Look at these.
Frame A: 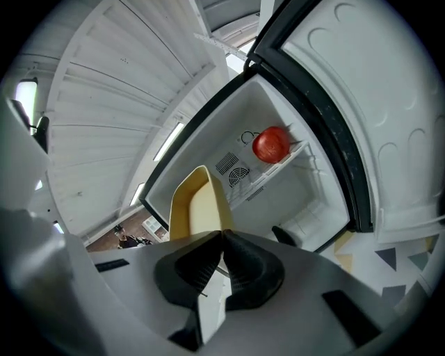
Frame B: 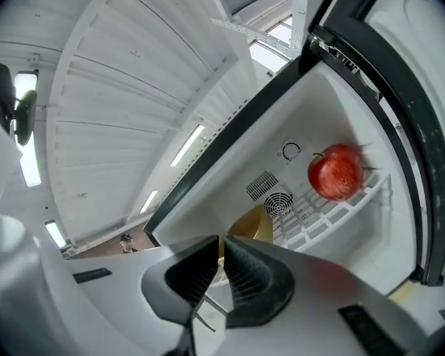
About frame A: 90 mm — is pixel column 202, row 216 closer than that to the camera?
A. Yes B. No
B.
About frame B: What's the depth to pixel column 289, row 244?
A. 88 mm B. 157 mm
B.
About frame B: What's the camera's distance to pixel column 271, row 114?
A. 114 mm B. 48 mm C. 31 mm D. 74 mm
A.
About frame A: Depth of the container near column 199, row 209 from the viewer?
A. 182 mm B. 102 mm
A.
